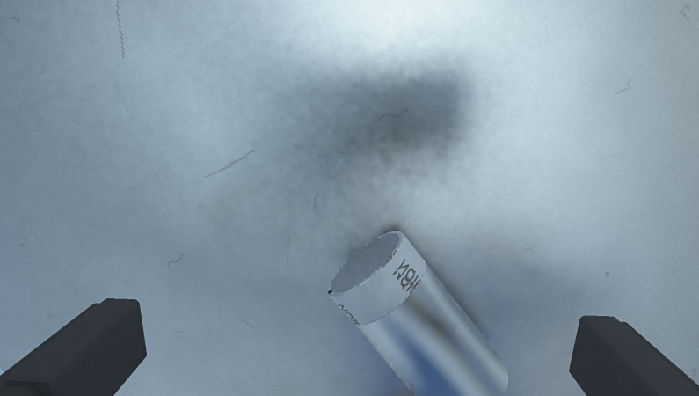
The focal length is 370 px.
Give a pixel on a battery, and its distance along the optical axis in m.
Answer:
[418, 326], 0.091 m

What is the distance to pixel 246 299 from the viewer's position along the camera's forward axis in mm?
123

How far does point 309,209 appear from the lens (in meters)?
0.113

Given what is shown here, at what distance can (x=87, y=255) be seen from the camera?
125 millimetres

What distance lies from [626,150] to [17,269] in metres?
0.195

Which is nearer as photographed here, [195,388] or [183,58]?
[183,58]

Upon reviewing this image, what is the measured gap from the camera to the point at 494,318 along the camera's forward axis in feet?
0.381

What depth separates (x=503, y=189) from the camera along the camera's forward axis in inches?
4.16

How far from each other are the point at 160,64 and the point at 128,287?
73 mm

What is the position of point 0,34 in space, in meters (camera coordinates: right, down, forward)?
(-0.100, -0.047, 0.109)

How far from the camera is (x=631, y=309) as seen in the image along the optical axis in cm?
11.1

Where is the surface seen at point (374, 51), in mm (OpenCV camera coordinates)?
(7, -40, 100)

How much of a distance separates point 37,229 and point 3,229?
0.039 ft

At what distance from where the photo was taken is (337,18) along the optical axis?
0.099m

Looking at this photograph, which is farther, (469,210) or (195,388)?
(195,388)

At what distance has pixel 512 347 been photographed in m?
0.118

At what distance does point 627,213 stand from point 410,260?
6.6 cm
